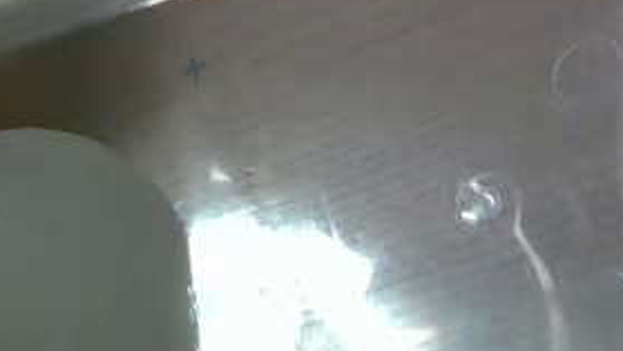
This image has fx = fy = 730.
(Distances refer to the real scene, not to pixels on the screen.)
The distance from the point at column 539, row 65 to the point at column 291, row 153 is 3 inches.
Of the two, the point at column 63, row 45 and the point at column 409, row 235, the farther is the point at column 409, row 235.
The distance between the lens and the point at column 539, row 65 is 8 inches.
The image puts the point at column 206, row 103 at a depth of 7 inches.
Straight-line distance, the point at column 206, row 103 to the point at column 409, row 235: 3 inches.
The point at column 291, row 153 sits 8 inches from the camera.
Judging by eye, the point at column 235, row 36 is 7 inches from the camera.
